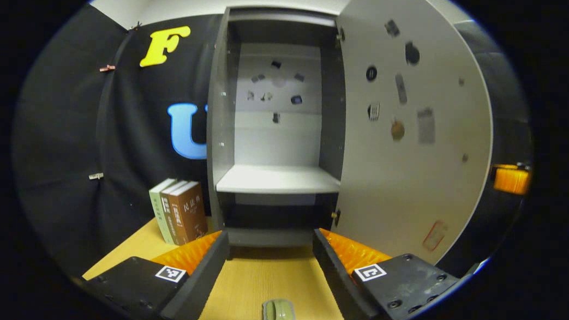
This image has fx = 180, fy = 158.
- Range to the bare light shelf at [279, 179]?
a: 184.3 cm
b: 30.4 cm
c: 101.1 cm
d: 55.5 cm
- d
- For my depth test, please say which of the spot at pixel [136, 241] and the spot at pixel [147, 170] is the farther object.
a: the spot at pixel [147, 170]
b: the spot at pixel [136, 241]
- a
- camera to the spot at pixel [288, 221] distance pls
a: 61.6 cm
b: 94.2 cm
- a
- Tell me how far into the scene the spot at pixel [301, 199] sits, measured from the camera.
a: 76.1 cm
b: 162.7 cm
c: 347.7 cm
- a
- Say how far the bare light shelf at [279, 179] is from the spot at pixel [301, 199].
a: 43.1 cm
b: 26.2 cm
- b
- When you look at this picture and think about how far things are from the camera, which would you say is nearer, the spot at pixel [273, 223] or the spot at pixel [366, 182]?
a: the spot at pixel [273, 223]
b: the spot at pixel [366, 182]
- b
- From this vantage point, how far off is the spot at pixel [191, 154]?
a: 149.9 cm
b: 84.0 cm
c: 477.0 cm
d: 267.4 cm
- b
